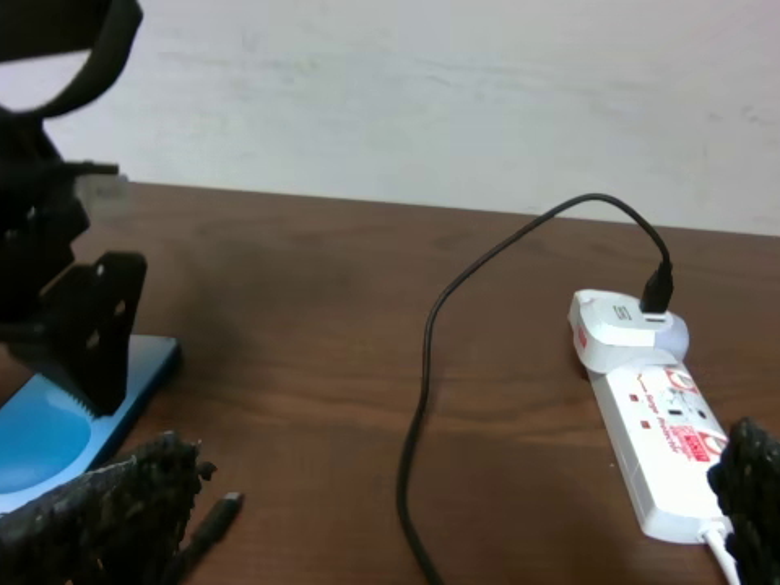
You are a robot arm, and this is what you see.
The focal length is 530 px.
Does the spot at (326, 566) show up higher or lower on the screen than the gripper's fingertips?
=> The spot at (326, 566) is lower in the photo.
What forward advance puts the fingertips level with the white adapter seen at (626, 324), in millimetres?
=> 240 millimetres ahead.
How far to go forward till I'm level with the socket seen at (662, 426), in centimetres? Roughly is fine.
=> 17 centimetres forward.
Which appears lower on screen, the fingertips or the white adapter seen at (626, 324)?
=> In the photo, the fingertips appear lower than the white adapter seen at (626, 324).
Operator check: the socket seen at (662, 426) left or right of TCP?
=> Right!
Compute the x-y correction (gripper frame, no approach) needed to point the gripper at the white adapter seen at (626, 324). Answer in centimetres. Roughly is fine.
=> Move 12 centimetres right and 10 centimetres down.
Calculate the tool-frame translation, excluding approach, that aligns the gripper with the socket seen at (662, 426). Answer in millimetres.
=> Move the gripper 124 millimetres right and 125 millimetres down.
